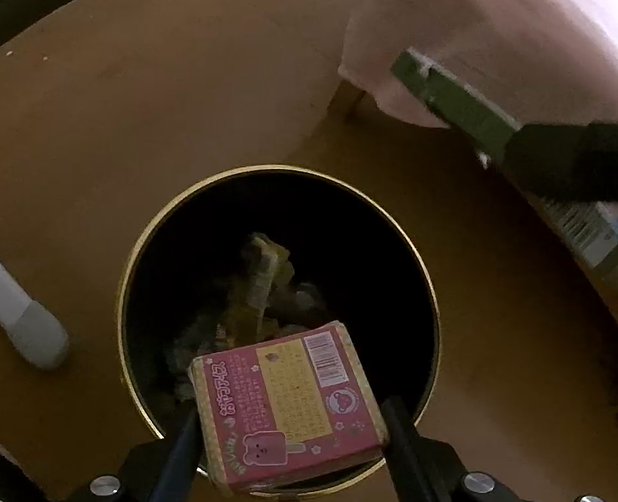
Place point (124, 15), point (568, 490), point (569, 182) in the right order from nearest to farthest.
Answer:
1. point (569, 182)
2. point (568, 490)
3. point (124, 15)

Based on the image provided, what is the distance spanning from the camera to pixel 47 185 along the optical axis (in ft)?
1.58

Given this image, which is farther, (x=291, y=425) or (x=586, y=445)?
(x=586, y=445)

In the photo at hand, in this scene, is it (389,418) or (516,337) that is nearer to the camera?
(389,418)

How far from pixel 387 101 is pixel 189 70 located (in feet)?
1.15

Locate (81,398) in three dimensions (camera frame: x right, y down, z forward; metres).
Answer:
(-0.271, 0.168, 0.401)

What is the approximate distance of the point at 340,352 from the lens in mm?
113

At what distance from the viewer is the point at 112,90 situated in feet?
1.84

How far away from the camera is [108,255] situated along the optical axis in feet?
1.55

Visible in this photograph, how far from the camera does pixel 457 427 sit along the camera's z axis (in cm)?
49.6

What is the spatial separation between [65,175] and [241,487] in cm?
54.9

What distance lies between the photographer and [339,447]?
0.301 ft

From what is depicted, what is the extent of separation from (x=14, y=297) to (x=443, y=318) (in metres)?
0.57

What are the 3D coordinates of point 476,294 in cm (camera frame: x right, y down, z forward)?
(25.9, 6.1, 58.4)

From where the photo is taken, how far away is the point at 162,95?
582 millimetres

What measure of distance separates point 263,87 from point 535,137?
0.63 meters

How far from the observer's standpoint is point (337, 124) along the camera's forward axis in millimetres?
651

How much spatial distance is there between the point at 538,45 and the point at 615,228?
0.35 meters

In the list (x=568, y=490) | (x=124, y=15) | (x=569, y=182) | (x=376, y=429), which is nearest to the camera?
(x=569, y=182)

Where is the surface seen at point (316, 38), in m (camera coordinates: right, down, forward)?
(0.019, -0.425, 0.724)

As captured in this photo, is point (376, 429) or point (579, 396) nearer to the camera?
point (376, 429)

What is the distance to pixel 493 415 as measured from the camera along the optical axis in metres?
0.52

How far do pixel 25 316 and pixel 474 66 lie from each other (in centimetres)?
56.8
